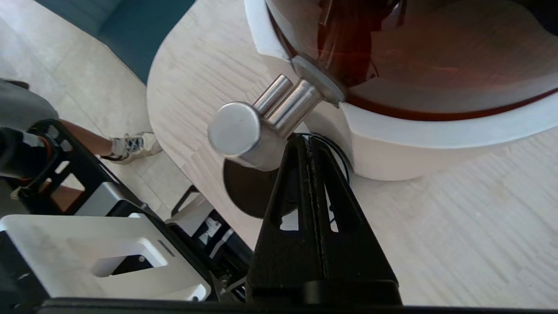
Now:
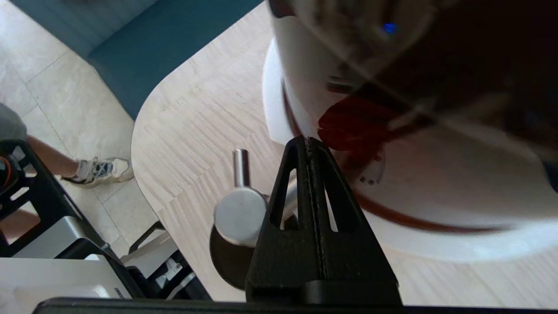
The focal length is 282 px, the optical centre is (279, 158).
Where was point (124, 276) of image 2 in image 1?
[165, 231]
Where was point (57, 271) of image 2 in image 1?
[104, 226]
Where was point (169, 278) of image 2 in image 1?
[211, 235]
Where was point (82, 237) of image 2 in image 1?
[122, 199]
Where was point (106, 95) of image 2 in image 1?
[124, 72]
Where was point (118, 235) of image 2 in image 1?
[160, 203]
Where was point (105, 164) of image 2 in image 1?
[136, 139]
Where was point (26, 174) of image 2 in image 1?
[63, 149]
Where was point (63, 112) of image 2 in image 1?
[90, 96]
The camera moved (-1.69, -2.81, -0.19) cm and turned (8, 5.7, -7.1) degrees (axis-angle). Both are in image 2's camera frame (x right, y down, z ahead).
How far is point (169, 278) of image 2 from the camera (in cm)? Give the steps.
Match in image 1: (211, 235)
Lens distortion: small
With the camera's turn undone = (211, 235) rotated by (-8, -5.7, 7.1) degrees = (164, 271)
Parallax in y = 271 − 278 = -7 px, too small to triangulate
Estimated depth ≈ 89.4 cm
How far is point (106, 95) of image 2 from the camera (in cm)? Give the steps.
Match in image 1: (124, 72)
Lens distortion: small
With the camera's turn undone = (124, 72) rotated by (-8, -5.7, 7.1) degrees = (102, 89)
Parallax in y = 89 − 95 = -6 px, too small to triangulate
Estimated depth ≈ 139.1 cm
